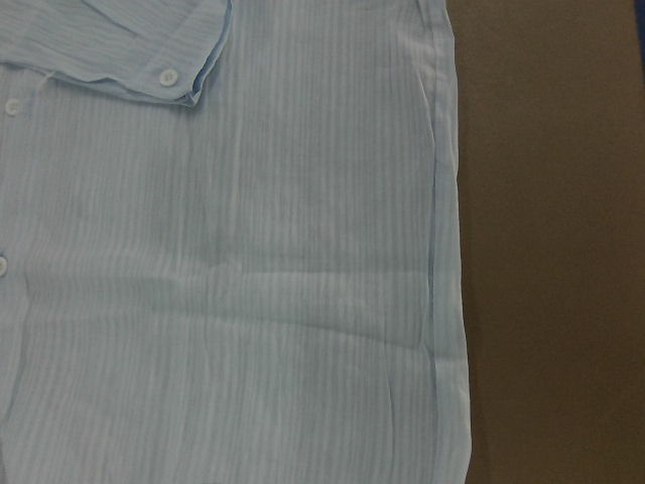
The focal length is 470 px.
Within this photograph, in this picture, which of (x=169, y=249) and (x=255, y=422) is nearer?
(x=255, y=422)

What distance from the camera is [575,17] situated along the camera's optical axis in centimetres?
27.9

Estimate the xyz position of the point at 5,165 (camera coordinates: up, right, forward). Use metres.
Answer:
(0.049, -0.210, 0.307)

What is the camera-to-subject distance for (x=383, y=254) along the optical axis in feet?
0.877

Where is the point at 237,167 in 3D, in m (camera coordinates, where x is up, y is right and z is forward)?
(0.045, -0.053, 0.287)

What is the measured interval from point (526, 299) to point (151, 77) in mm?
266

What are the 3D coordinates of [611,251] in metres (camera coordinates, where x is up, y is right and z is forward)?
(-0.006, 0.156, 0.253)

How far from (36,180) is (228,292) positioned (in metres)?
0.151

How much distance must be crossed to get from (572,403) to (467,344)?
0.198ft

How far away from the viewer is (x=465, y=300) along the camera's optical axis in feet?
0.846

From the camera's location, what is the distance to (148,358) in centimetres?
27.3

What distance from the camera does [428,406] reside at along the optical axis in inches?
9.82

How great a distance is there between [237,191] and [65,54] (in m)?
0.158

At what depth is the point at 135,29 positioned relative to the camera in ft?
1.023

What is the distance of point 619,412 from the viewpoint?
0.784ft

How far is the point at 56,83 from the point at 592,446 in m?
0.389

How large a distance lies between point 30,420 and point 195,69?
236 mm

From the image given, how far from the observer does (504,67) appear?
279 mm

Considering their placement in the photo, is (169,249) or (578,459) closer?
(578,459)

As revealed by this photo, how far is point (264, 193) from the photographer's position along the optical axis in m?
0.282

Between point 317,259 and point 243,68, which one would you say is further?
point 243,68
